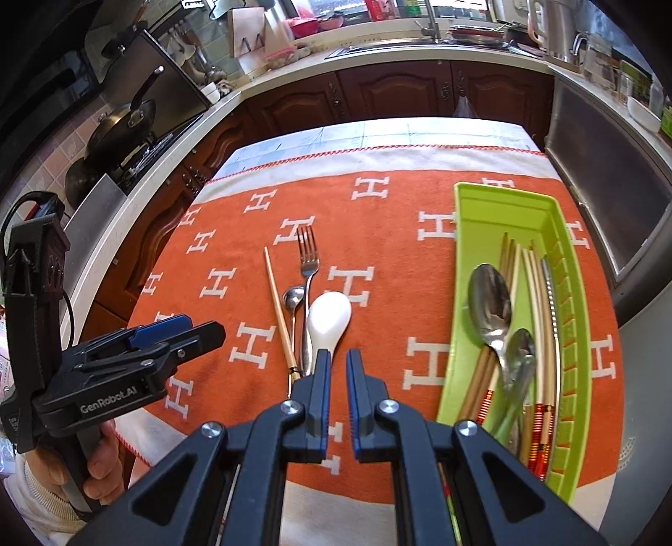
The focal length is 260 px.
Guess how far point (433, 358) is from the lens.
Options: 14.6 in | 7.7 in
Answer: 7.7 in
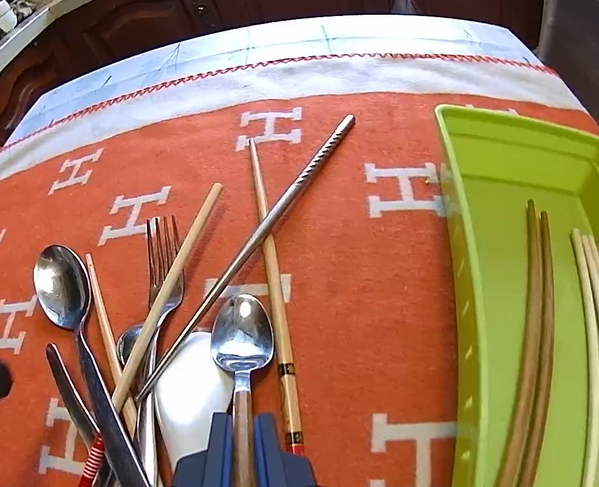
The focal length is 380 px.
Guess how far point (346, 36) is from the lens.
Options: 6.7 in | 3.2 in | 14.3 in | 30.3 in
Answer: 14.3 in
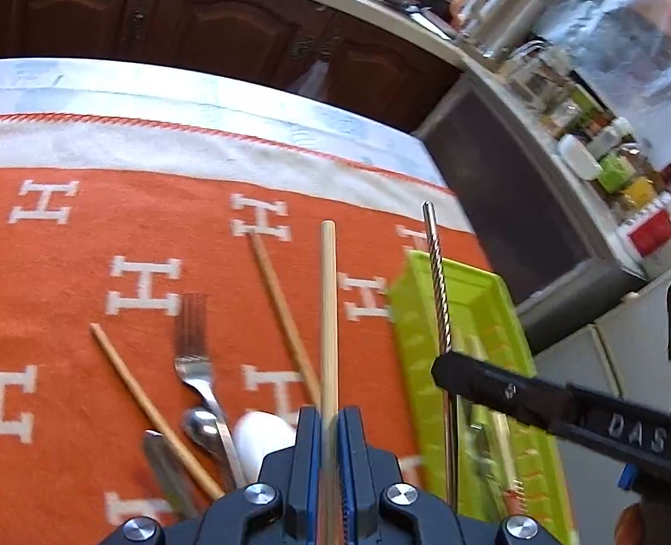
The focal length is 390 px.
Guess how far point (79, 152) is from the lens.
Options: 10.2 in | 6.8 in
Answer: 10.2 in
